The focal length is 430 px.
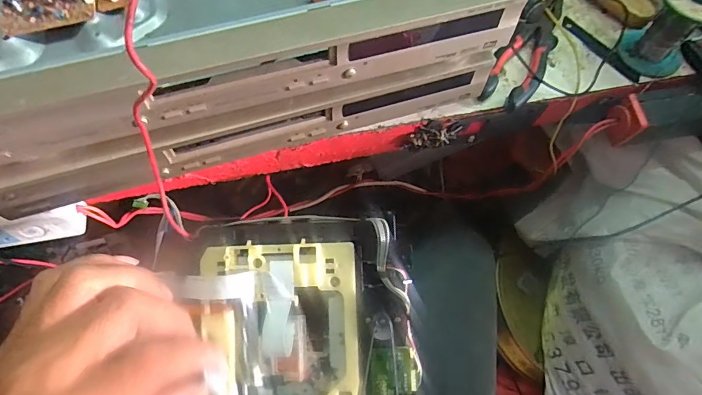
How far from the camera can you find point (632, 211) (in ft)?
1.661

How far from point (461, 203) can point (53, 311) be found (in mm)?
663

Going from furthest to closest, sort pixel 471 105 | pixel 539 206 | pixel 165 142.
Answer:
pixel 539 206
pixel 471 105
pixel 165 142

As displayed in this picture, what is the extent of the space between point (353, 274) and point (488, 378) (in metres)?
0.347

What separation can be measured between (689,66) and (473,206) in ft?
1.168

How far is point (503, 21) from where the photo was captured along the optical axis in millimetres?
325

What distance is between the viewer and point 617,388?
51.5 cm

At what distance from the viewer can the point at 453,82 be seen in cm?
37.2

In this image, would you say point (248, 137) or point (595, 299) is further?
point (595, 299)

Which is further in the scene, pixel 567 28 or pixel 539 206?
pixel 539 206

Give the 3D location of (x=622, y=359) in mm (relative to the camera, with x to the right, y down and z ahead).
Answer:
(311, 187, 499)

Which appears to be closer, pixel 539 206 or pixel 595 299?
pixel 595 299

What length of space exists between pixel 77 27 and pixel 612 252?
594 millimetres

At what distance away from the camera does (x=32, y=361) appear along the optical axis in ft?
0.590

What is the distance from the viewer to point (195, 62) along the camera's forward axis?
0.286 m

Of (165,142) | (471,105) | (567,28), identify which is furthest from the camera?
(567,28)

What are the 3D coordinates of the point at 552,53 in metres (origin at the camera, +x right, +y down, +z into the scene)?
(0.200, -0.143, 0.446)

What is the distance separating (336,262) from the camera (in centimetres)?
24.5

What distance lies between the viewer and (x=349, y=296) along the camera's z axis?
0.792 ft

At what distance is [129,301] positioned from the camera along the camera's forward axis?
0.199 metres

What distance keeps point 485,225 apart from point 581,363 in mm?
247

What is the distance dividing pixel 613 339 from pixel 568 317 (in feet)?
0.199

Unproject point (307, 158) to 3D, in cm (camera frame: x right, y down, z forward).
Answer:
(-4.4, -3.7, 41.7)
